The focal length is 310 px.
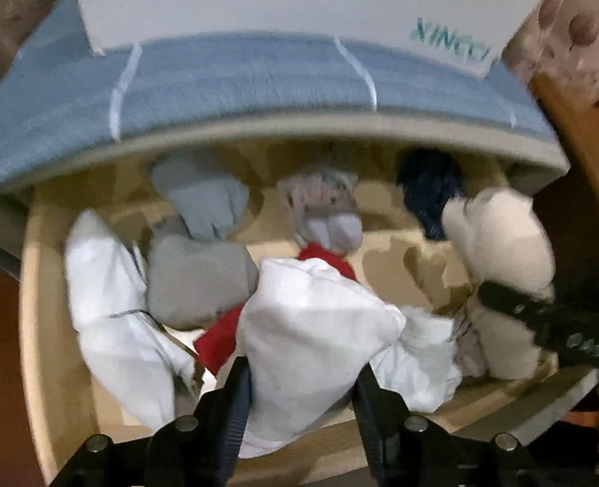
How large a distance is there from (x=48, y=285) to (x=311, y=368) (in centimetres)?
19.5

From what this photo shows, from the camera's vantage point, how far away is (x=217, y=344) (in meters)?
0.184

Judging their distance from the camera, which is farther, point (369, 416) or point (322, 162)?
point (322, 162)

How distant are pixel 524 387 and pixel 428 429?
0.208m

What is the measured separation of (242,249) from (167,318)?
0.074 metres

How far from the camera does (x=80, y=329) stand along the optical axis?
0.168m

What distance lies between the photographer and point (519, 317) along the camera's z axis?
5.93 inches

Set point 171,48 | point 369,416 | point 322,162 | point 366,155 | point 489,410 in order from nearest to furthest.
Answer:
point 369,416 → point 171,48 → point 489,410 → point 322,162 → point 366,155

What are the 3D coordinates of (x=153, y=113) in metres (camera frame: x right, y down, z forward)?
(-0.065, -0.060, 0.120)

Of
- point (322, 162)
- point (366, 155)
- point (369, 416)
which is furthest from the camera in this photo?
point (366, 155)

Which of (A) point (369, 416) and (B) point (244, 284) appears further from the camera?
(B) point (244, 284)

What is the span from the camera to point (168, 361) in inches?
7.00

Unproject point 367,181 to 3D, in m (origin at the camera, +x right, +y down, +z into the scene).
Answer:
(0.069, -0.064, 0.306)

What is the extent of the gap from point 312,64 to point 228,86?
0.050 m

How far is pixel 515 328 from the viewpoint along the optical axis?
0.170m

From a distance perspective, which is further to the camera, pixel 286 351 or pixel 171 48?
pixel 171 48

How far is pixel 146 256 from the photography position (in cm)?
24.0

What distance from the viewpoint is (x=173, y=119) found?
123mm

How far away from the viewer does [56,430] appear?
4.95 inches

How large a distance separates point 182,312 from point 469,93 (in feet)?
0.823

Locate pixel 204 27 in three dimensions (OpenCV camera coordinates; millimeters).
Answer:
(-51, -120, 133)

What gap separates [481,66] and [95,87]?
0.250 metres

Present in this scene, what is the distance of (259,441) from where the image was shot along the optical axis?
109 mm
